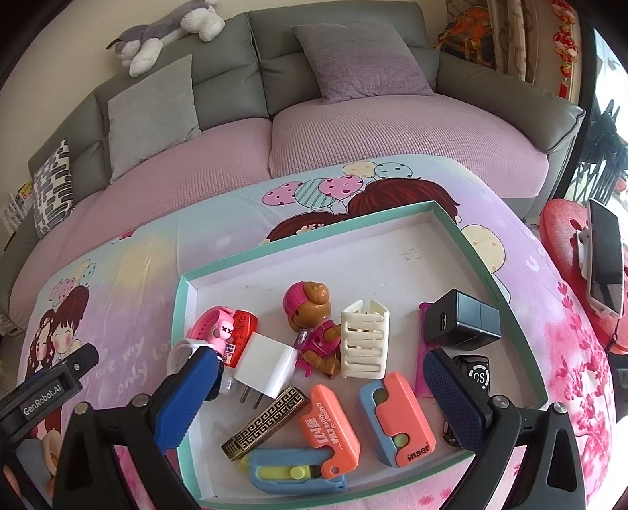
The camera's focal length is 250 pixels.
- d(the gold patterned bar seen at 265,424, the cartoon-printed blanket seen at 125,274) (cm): 32.8
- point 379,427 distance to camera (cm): 13.2
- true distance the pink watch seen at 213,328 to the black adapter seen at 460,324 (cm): 18.4
